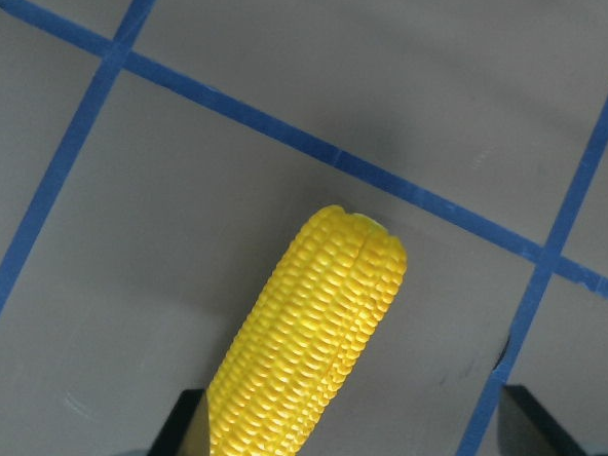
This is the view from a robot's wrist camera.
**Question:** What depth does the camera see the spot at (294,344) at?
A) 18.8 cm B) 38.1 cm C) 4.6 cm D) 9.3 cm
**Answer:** A

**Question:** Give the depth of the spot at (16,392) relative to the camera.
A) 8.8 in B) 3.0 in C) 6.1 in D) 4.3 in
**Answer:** A

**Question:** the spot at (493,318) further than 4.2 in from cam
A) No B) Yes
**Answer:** B

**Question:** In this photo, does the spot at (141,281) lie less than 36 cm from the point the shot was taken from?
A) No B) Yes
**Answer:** B

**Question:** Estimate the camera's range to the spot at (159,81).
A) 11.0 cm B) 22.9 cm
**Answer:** B

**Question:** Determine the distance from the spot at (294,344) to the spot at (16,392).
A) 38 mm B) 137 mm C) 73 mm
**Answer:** B

